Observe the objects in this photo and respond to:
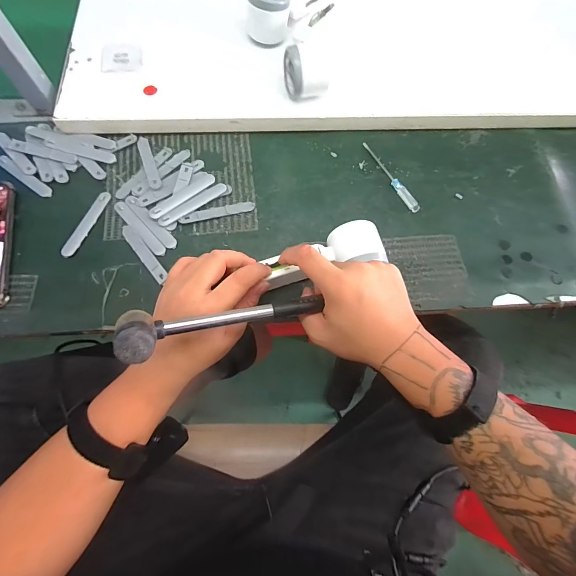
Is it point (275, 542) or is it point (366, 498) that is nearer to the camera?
point (275, 542)

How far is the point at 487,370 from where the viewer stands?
0.475m

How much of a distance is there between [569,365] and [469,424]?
1.177 meters

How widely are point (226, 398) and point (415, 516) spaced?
0.702 m

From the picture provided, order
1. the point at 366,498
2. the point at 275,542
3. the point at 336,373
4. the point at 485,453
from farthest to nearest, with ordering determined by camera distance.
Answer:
the point at 336,373
the point at 366,498
the point at 275,542
the point at 485,453

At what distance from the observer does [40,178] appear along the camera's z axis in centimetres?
42.7

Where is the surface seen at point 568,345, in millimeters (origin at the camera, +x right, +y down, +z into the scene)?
(939, 193, 1114)

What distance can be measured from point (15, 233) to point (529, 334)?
4.610 ft

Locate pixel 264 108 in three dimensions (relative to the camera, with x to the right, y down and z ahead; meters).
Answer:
(-0.032, -0.244, 0.452)

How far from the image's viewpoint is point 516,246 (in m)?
0.423

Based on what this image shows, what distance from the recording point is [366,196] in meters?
0.441

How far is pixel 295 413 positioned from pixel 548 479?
2.738 ft

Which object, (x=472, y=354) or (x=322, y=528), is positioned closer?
(x=322, y=528)

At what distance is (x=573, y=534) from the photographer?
234 mm

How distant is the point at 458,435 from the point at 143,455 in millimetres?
286

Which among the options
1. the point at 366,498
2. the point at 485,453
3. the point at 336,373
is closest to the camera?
the point at 485,453

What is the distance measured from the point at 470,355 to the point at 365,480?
228mm

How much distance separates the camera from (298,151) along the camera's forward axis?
0.463m

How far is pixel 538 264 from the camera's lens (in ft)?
1.357

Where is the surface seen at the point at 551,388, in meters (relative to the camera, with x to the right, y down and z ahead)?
(0.837, 0.320, 1.054)

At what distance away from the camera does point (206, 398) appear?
1.020 meters

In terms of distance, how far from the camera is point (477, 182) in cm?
45.8

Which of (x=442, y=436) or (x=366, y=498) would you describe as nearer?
(x=442, y=436)
